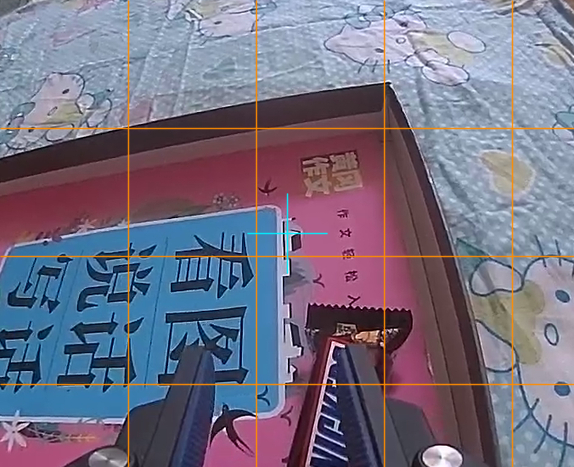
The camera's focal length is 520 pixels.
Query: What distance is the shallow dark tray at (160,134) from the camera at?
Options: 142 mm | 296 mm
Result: 296 mm
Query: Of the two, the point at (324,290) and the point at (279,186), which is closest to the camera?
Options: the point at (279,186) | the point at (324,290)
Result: the point at (324,290)
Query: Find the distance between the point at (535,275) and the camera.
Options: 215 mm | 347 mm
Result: 215 mm
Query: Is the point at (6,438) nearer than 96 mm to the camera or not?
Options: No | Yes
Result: No
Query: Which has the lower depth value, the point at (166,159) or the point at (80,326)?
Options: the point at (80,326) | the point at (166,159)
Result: the point at (80,326)
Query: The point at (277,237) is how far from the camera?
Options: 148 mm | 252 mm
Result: 252 mm
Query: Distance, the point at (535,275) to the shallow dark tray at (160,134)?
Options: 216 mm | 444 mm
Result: 216 mm
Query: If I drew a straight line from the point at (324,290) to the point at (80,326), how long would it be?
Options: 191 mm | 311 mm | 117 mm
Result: 117 mm
